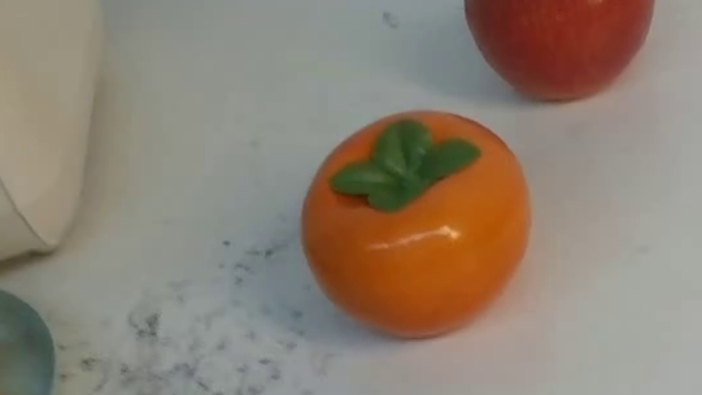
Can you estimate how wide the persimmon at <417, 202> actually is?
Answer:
8.1 cm
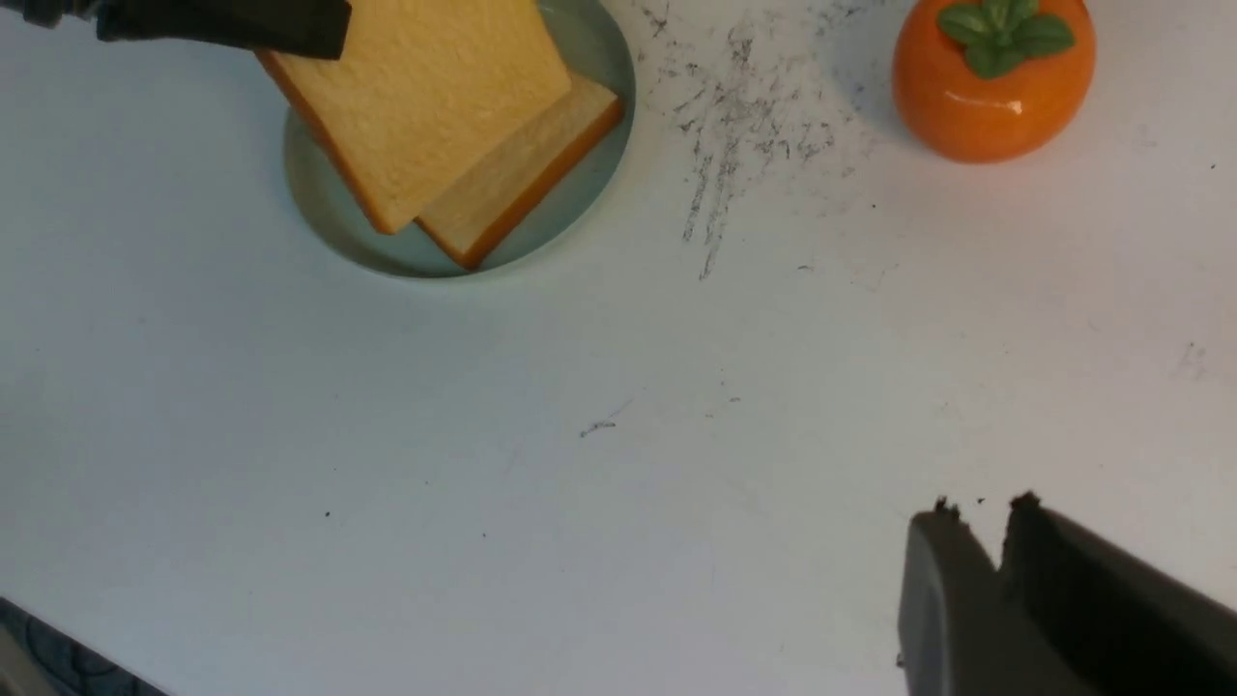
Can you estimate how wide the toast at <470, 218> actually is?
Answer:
3.2 cm
